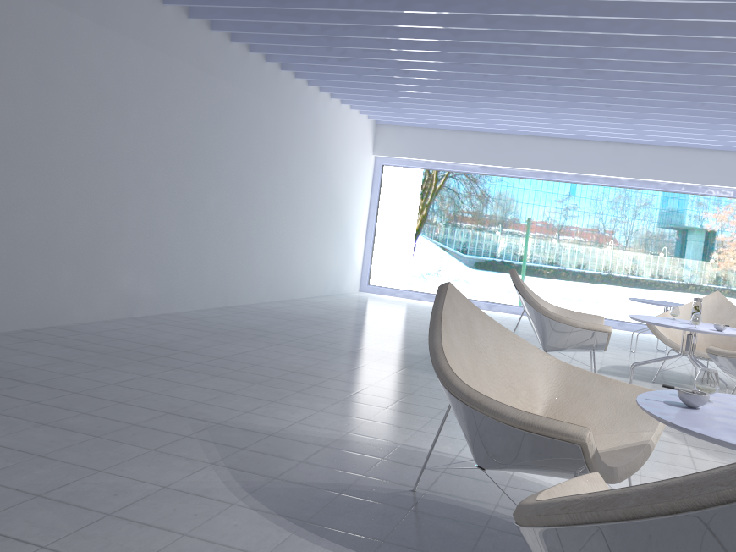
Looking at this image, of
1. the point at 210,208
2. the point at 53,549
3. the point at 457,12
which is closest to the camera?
the point at 53,549

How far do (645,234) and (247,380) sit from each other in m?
8.72

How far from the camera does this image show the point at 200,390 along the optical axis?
3833mm

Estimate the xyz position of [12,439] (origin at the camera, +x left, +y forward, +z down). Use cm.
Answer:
(128, 276, 59)

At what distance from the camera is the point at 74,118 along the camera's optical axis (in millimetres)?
5092

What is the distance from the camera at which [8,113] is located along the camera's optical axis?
15.0 feet

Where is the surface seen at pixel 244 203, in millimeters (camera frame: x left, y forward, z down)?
(1226, 7456, -717)

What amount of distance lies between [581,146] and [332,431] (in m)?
7.58

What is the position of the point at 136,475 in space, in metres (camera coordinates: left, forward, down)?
(0.77, 2.54, 0.66)

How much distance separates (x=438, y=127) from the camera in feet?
34.4

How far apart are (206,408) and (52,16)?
2.89 metres

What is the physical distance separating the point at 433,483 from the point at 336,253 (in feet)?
24.0

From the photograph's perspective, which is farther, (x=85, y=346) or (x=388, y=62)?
(x=388, y=62)

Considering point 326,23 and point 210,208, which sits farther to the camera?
point 210,208

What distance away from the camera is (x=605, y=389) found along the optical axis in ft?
8.80

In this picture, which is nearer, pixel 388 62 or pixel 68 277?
pixel 68 277

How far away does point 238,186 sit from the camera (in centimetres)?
730

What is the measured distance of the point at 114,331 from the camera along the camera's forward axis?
17.3ft

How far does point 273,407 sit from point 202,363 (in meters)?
1.01

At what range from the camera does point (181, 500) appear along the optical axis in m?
2.37

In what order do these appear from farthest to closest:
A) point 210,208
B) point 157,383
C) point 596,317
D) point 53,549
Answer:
point 210,208 > point 596,317 > point 157,383 > point 53,549

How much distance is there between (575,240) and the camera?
1165 cm

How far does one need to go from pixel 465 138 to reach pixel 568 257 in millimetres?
2747
